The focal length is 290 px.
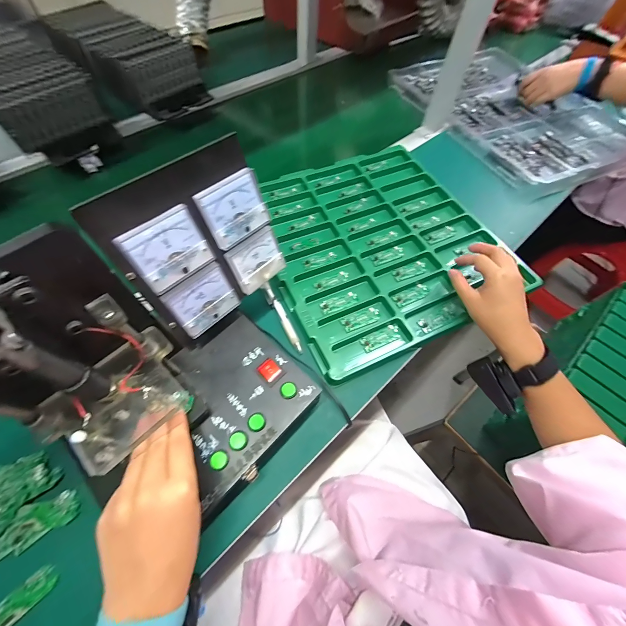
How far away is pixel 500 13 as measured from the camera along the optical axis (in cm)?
107.9

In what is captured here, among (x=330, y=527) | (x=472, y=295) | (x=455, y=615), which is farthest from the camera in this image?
(x=330, y=527)

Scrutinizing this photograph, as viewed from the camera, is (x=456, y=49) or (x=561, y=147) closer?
(x=456, y=49)

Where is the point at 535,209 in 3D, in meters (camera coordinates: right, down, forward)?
(0.452, -0.210, 0.579)

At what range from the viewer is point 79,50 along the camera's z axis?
2.006 feet

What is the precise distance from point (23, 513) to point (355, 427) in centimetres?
47.4

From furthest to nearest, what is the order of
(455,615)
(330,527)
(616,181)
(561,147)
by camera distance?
1. (616,181)
2. (561,147)
3. (330,527)
4. (455,615)

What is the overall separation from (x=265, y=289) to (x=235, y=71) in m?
0.968

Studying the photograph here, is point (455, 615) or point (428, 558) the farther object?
point (428, 558)

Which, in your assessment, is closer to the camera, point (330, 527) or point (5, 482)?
point (5, 482)

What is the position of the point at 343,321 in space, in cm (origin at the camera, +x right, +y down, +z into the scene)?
(4.3, 1.2, 41.2)

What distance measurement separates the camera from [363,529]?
0.385 m

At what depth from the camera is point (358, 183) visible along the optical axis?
1.825 feet

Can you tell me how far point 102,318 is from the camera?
0.658ft

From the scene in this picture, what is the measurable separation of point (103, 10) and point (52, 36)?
181 millimetres

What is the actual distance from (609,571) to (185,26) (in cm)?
119.8

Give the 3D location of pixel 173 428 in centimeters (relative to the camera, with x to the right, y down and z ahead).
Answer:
(-12.5, 10.3, 25.4)

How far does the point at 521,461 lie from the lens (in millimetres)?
338

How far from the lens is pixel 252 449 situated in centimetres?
28.3

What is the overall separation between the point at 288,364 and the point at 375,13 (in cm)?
138.0

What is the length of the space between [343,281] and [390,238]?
0.125m

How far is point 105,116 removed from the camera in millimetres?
573

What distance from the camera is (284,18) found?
0.958 m
